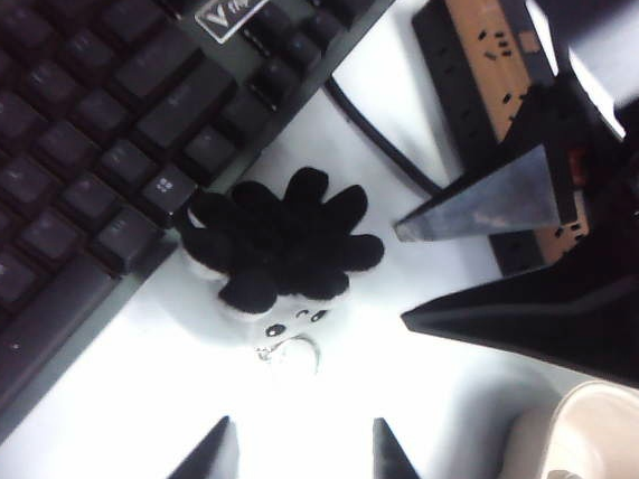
<question>gripper to the octopus at (278, 245): go left or go right?</question>
<answer>left</answer>
<question>how far ahead along the gripper direction is the octopus at (278, 245)
Use mm.</question>
<answer>112 mm</answer>
